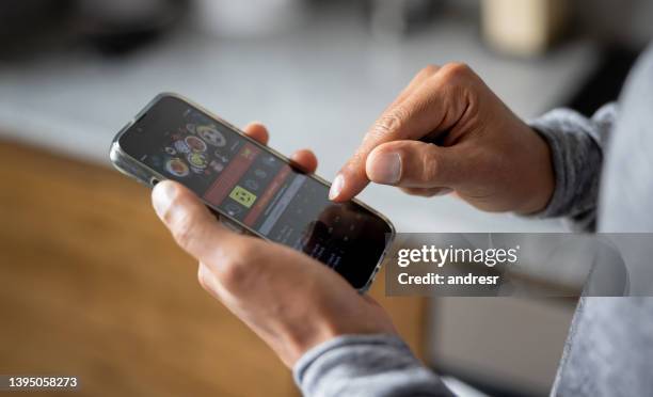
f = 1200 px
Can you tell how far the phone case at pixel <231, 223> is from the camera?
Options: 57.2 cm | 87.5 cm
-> 57.2 cm
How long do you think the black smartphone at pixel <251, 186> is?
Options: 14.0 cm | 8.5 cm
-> 14.0 cm
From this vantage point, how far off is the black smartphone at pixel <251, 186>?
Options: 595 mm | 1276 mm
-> 595 mm
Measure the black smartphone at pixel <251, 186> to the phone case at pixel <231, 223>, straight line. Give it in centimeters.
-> 3.0 cm
